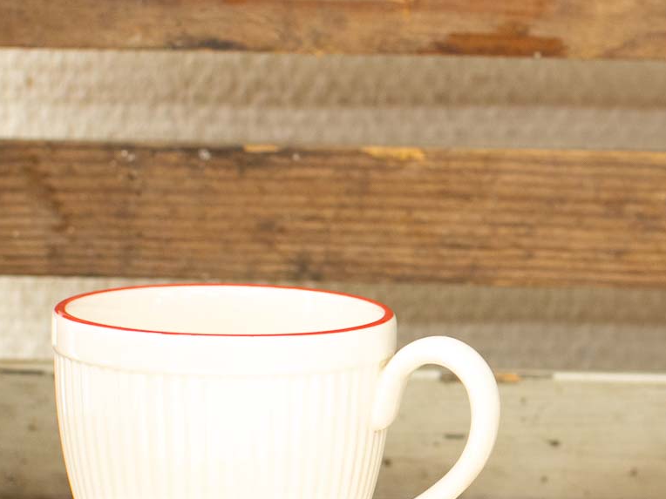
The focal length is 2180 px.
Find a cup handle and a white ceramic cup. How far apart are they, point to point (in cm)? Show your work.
Cup handle: pixel (469, 455), depth ≈ 47.8 cm
White ceramic cup: pixel (241, 451), depth ≈ 45.9 cm
Offset in the image plane ≈ 4.7 cm
Depth offset = 47.8 − 45.9 = 1.9 cm
Straight-line distance = √(offset in the image plane² + depth offset²) = √(4.7² + 1.9²) = 5.1 cm
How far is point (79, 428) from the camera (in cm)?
46.9
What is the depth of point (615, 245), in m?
0.61
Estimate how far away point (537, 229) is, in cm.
60.7
